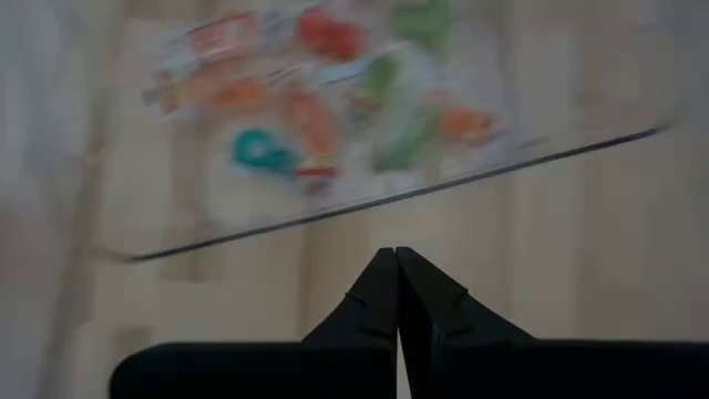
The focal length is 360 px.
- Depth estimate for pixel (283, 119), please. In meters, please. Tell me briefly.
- Pixel (283, 119) lies at roughly 0.241 meters from the camera.
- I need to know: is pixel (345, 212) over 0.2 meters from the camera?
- Yep.
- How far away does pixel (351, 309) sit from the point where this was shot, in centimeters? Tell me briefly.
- Pixel (351, 309) appears at a camera distance of 6.8 centimeters.
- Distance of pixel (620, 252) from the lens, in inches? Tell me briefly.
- The distance from the camera to pixel (620, 252) is 9.7 inches.
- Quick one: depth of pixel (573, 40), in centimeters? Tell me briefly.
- Measured from the camera, pixel (573, 40) is 25.8 centimeters away.
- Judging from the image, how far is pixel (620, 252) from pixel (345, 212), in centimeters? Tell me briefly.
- The distance of pixel (620, 252) from pixel (345, 212) is about 19.4 centimeters.
